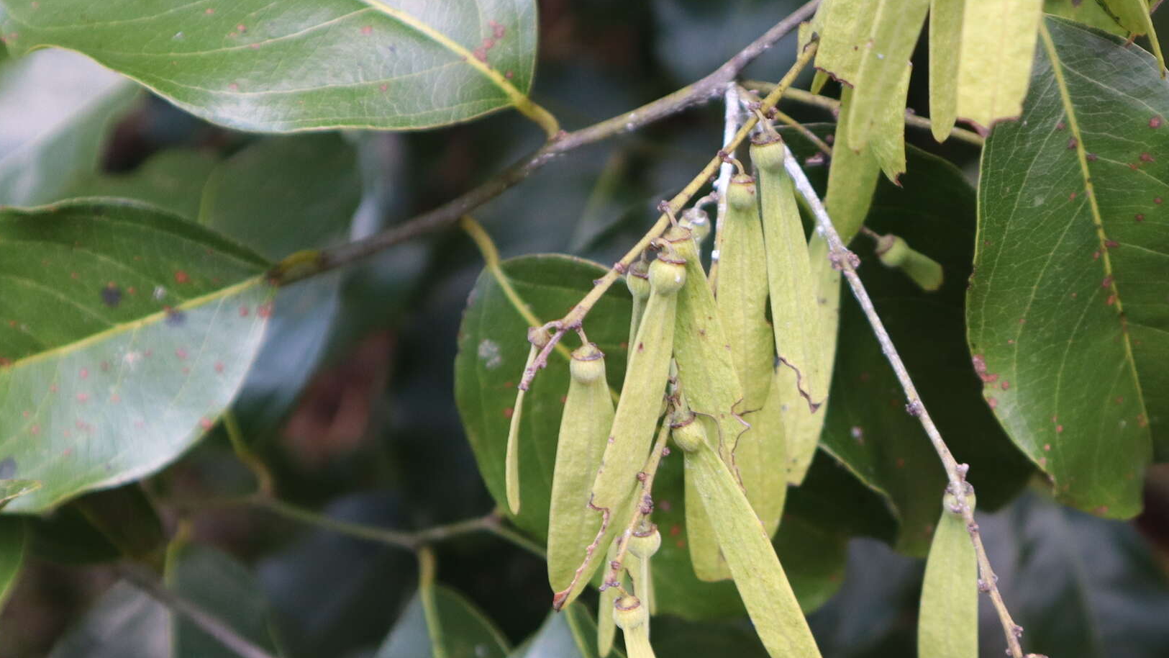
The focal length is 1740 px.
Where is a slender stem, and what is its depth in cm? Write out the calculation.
Position in the image: (543, 157)
Edges: (287, 281), (817, 6)
Span in the image = √((817 − 287)² + (281 − 6)²) = 597 px
Actual span ≈ 9.1 cm
Depth = focal length × actual span ÷ span in the image = 1740 × 9.1 ÷ 597 = 26.5 cm
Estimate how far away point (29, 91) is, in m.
0.357
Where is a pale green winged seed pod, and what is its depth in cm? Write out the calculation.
Position in the image: (633, 419)
Edges: (565, 605), (674, 266)
Span in the image = √((674 − 565)² + (605 − 266)²) = 356 px
Actual span ≈ 4.2 cm
Depth = focal length × actual span ÷ span in the image = 1740 × 4.2 ÷ 356 = 20.5 cm
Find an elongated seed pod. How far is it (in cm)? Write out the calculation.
Position in the image: (796, 310)
Edges: (775, 139), (802, 478)
Span in the image = √((802 − 775)² + (478 − 139)²) = 340 px
Actual span ≈ 4.2 cm
Depth = focal length × actual span ÷ span in the image = 1740 × 4.2 ÷ 340 = 21.5 cm
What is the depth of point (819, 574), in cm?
28.1
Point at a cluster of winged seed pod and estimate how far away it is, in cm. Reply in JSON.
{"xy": [712, 431], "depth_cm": 21.3}
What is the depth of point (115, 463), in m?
0.275
